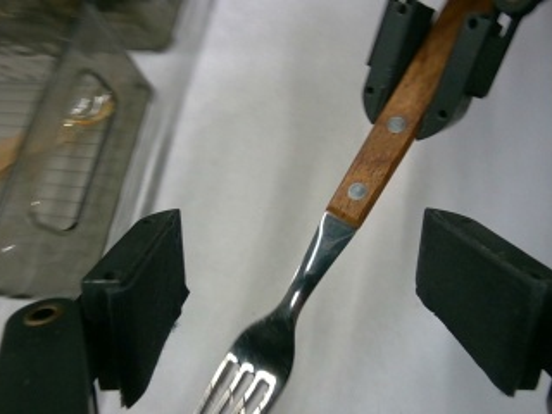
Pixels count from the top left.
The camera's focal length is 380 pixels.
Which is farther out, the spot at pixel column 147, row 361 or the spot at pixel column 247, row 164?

The spot at pixel column 247, row 164 is further.

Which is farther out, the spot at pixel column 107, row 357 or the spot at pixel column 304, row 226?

The spot at pixel column 304, row 226 is further.

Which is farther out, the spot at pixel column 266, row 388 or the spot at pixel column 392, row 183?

The spot at pixel column 392, row 183 is further.

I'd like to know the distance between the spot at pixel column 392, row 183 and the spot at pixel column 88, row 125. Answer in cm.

Around 17.0 cm.

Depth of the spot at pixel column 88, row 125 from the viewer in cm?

It's 20.7 cm away.

